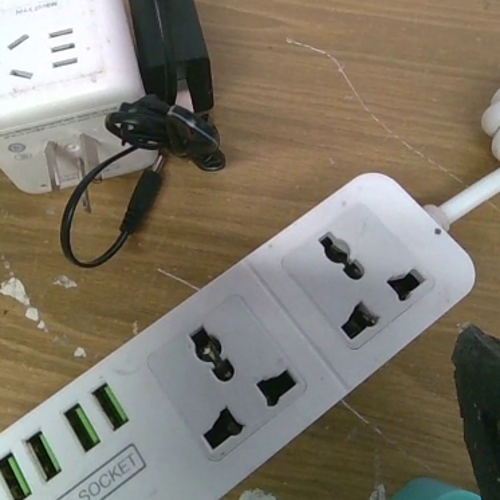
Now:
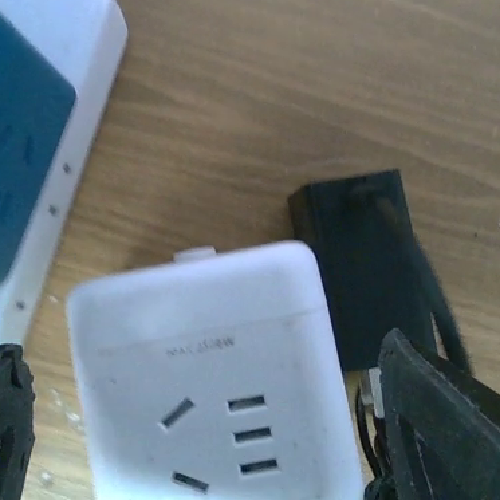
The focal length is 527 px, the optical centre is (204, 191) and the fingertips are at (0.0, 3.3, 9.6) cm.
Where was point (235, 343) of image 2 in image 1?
[57, 4]
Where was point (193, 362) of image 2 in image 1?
[31, 15]
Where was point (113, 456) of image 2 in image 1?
out of view
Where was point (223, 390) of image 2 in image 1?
[47, 27]
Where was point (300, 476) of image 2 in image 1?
[90, 64]
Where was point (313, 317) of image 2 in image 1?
out of view
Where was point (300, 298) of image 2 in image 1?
out of view
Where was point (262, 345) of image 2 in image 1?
[73, 4]
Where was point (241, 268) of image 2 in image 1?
out of view
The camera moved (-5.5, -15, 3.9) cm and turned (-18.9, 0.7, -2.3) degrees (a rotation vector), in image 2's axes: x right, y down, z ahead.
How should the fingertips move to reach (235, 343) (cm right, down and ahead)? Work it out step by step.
Same point in image 1: (57, 4)
Lens distortion: small
With the camera's turn undone = (57, 4) rotated by (18.9, -0.7, 2.3) degrees = (32, -236)
Shift in y = -236 - 343 = -579 px
Pixels from centre = -236 - 191 = -427 px
Depth = (focal length * move down - pixels from centre * move ahead) / shift = (527 * (-15) - (-427) * 3.9) / (-579) = (-7905 - (-1665.3)) / (-579) = -6239.7 / (-579) = 10.8 cm
Right of the camera = (x - centre x) * depth / focal length = (235 - 204) * 10.8 / 527 = 0.6 cm
Down from the camera = (y - centre y) * depth / focal length = (343 - 191) * 10.8 / 527 = 3.1 cm
From the fingertips = (right, down, depth) - fingertips = (0.6, 3.1, 10.8) - (0.0, 3.3, 9.6) = (0.6, -0.2, 1.2) cm
Between the fingers? maybe
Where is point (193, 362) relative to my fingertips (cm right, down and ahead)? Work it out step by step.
Same point in image 1: (31, 15)
Lens distortion: small
With the camera's turn undone = (31, 15) rotated by (18.9, -0.7, 2.3) degrees = (2, -222)
Shift in y = -222 - 362 = -584 px
Pixels from centre = -222 - 191 = -413 px
Depth = (focal length * move down - pixels from centre * move ahead) / shift = (527 * (-15) - (-413) * 3.9) / (-584) = (-7905 - (-1610.7)) / (-584) = -6294.3 / (-584) = 10.8 cm
Right of the camera = (x - centre x) * depth / focal length = (193 - 204) * 10.8 / 527 = -0.2 cm
Down from the camera = (y - centre y) * depth / focal length = (362 - 191) * 10.8 / 527 = 3.5 cm
From the fingertips = (right, down, depth) - fingertips = (-0.2, 3.5, 10.8) - (0.0, 3.3, 9.6) = (-0.2, 0.2, 1.2) cm
Between the fingers? maybe
